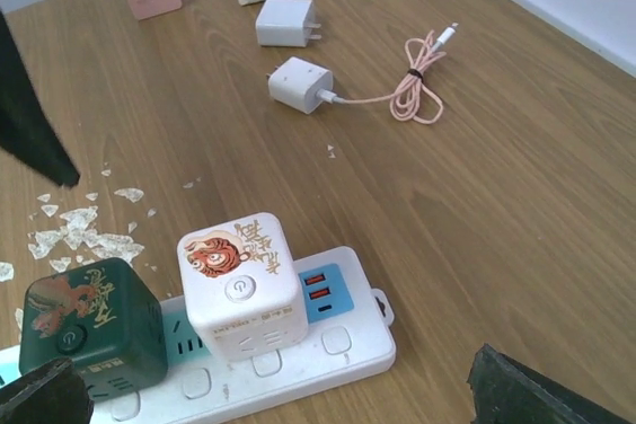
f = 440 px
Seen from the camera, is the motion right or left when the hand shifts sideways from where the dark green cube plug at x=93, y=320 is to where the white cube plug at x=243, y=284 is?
right
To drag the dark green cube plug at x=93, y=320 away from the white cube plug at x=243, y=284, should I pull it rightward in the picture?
no
